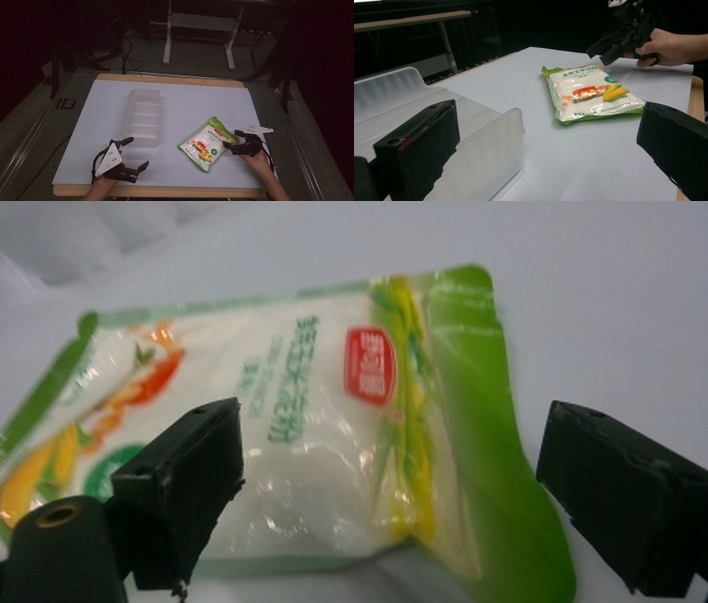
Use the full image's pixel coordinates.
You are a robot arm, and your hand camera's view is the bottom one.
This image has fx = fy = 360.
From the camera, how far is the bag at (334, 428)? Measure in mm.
116 millimetres
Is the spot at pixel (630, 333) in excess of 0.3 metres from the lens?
no
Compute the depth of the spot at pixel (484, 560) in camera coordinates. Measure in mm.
113 millimetres
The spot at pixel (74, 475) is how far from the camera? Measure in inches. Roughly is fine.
5 inches
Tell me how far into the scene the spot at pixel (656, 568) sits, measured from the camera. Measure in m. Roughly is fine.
0.06 metres
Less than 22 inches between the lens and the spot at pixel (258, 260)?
yes
